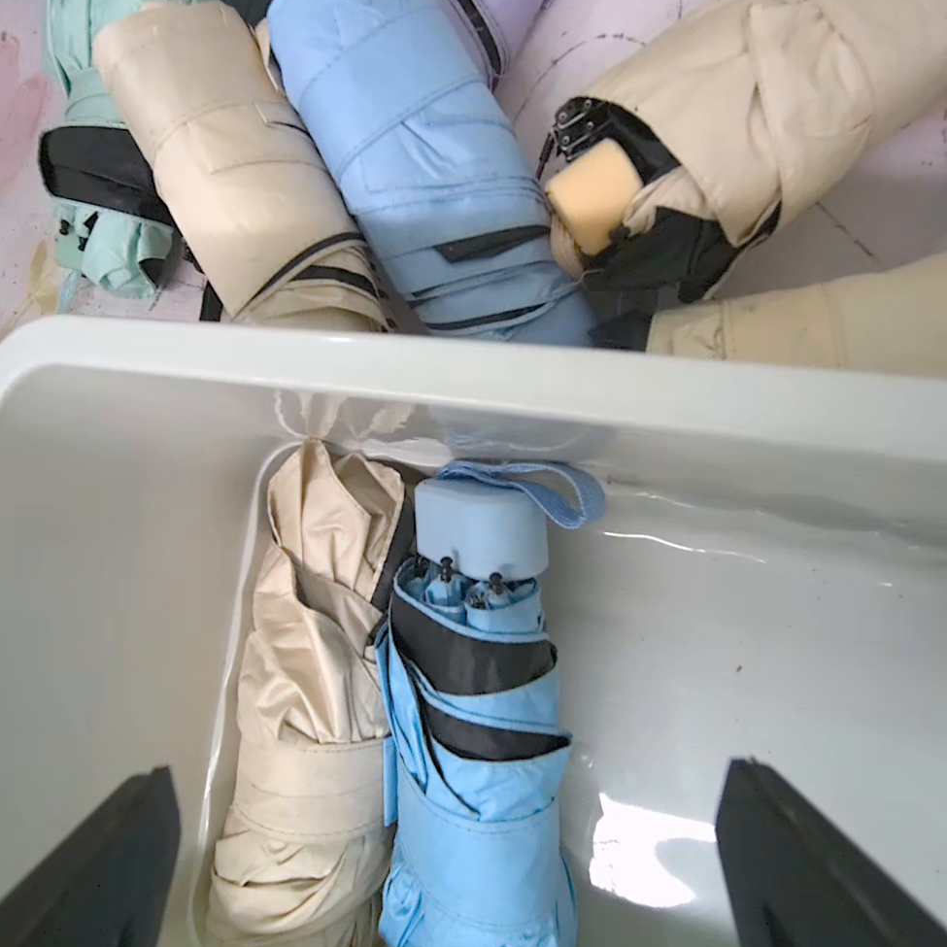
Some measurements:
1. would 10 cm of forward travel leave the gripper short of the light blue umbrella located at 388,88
Yes
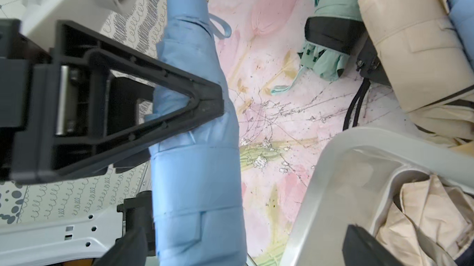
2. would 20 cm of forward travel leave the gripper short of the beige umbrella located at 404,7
No
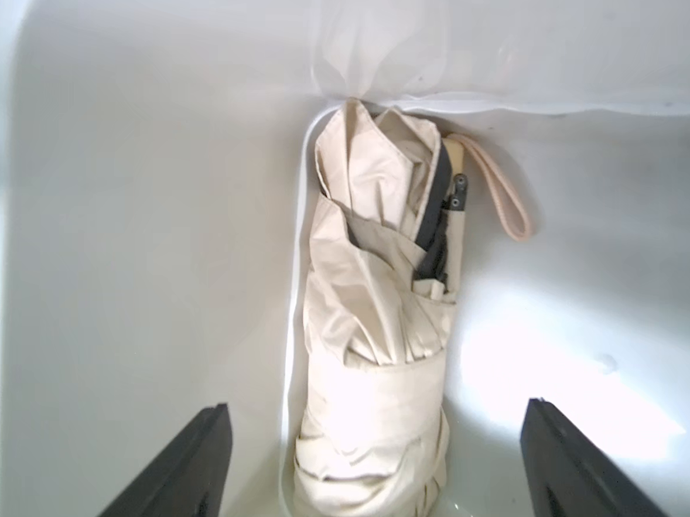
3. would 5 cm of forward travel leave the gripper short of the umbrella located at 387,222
Yes
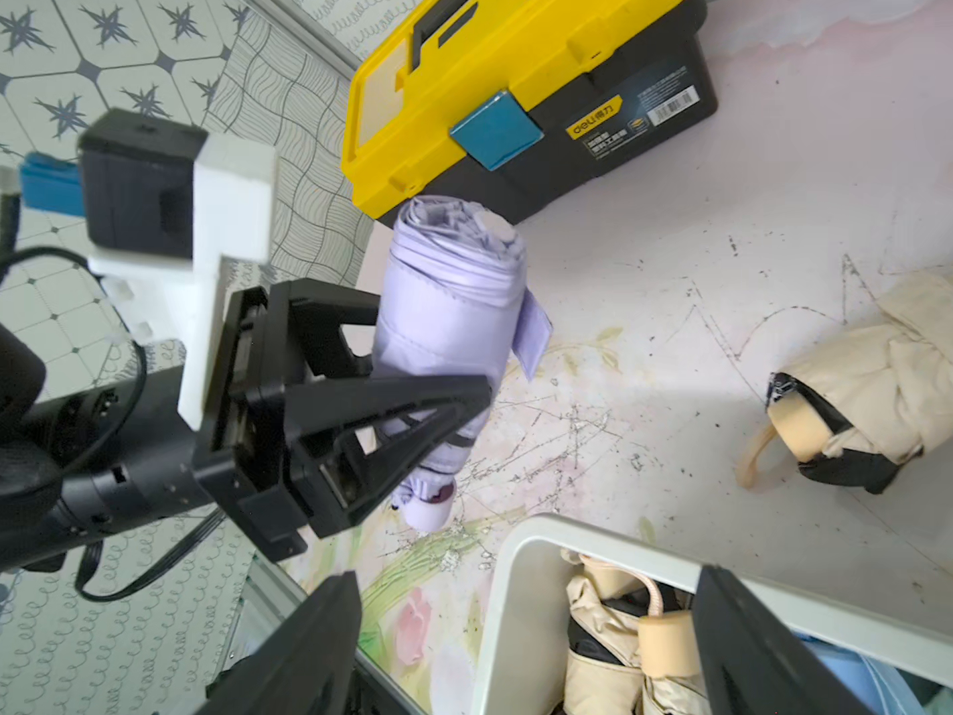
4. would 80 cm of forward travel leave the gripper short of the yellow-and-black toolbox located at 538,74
No
